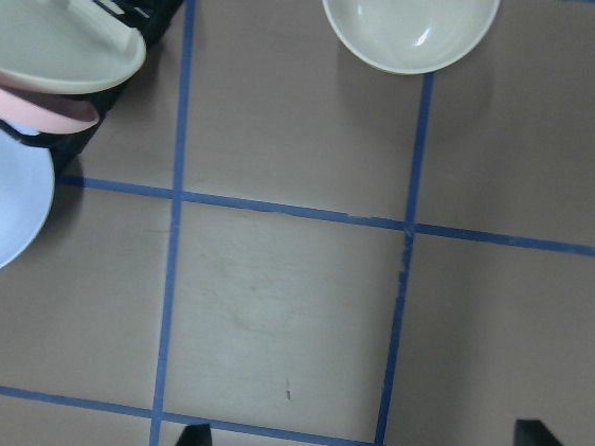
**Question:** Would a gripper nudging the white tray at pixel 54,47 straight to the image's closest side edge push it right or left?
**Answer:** left

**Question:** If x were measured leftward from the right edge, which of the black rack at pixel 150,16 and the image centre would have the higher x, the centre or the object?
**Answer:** the object

